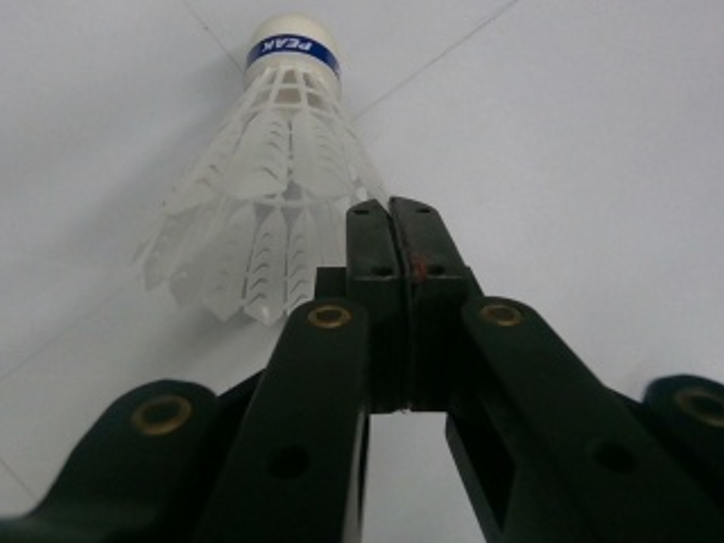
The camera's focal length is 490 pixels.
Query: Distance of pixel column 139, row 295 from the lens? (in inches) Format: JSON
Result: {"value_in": 5.5}
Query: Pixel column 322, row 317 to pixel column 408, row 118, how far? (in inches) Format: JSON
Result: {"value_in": 4.3}
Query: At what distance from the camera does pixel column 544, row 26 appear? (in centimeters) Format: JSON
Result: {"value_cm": 18.8}
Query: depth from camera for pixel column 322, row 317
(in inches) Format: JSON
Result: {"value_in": 3.2}
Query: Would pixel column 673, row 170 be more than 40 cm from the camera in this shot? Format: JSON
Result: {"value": false}
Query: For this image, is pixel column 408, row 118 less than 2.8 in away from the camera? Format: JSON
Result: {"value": false}
